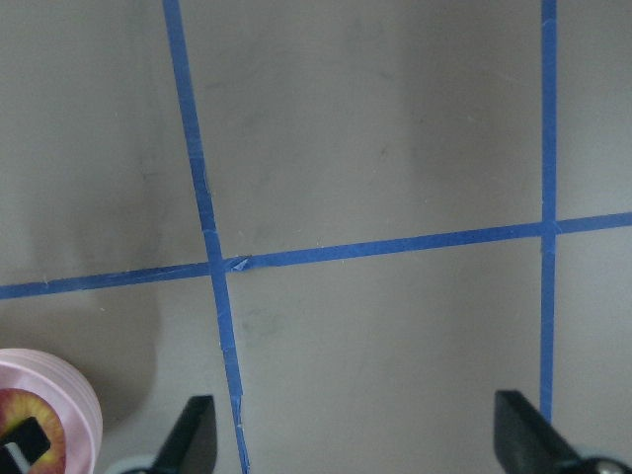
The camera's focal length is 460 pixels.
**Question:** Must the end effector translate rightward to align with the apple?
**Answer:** no

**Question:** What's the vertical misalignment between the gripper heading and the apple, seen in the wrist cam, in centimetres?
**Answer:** down by 5.5

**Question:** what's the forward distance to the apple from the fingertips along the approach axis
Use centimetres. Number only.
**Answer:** 11.0

